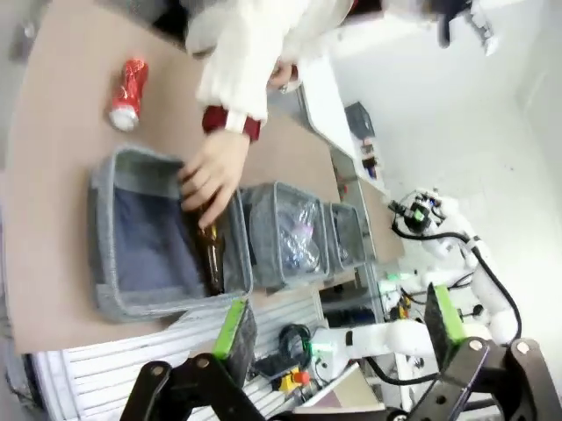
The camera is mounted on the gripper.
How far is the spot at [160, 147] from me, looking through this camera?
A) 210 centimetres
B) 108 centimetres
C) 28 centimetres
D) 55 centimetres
D
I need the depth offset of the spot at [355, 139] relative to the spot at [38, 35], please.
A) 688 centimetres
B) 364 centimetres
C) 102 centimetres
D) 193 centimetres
D
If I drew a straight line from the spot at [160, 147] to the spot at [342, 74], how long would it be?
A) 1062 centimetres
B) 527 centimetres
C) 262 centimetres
C
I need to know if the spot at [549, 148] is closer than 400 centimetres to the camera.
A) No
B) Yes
B
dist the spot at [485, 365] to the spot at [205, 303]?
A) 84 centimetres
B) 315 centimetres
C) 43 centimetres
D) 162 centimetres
C
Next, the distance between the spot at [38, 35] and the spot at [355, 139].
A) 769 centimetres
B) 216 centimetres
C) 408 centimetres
B
